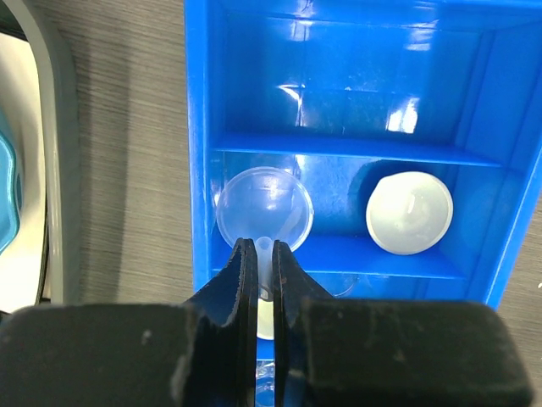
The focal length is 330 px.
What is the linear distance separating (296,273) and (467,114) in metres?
0.216

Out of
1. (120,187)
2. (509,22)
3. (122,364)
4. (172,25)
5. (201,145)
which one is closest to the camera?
(122,364)

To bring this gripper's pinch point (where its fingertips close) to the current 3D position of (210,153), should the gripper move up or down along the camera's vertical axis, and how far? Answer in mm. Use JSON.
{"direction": "up", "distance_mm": 46}

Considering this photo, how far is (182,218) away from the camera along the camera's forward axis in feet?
0.916

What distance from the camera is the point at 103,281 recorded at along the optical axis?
300 millimetres

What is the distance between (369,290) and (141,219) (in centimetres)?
21.4

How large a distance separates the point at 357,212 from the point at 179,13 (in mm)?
198

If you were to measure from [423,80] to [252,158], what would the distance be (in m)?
0.138

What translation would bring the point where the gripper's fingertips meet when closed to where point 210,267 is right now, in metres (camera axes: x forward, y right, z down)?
(0.050, -0.033, 0.019)

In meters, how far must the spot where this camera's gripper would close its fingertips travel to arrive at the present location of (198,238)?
0.056

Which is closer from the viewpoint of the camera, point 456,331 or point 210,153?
point 456,331

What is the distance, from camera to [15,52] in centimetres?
19.7

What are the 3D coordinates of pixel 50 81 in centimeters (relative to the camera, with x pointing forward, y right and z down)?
(17.9, -12.1, -6.7)

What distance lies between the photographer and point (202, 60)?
0.159 meters

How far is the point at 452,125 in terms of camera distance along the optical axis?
9.91 inches

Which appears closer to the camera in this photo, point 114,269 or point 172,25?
point 172,25

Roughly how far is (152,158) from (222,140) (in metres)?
0.074

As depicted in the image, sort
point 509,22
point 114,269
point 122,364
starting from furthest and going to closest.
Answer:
point 114,269, point 509,22, point 122,364

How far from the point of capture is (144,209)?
0.903ft

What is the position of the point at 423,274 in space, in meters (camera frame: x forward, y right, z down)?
(0.233, 0.106, 0.048)

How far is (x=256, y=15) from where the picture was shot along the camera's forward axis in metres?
0.225

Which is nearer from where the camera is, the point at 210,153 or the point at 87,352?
the point at 87,352

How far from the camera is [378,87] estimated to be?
0.243m

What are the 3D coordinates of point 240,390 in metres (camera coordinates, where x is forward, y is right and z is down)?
(0.070, -0.007, 0.039)

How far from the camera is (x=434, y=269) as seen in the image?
0.240 meters

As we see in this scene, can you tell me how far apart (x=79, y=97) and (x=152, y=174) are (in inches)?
2.93

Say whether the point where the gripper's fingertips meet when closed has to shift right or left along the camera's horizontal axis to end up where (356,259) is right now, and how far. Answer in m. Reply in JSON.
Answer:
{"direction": "right", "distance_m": 0.067}
